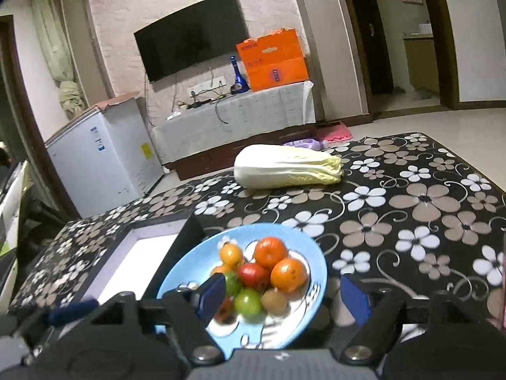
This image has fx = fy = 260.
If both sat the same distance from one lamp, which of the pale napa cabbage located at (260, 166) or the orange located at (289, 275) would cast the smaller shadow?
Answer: the orange
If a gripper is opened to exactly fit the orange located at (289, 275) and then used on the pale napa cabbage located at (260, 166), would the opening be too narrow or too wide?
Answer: too narrow
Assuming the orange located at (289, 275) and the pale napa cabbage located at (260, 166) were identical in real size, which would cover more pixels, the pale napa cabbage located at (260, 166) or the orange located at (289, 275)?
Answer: the orange
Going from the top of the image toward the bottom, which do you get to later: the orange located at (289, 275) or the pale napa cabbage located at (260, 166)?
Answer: the orange
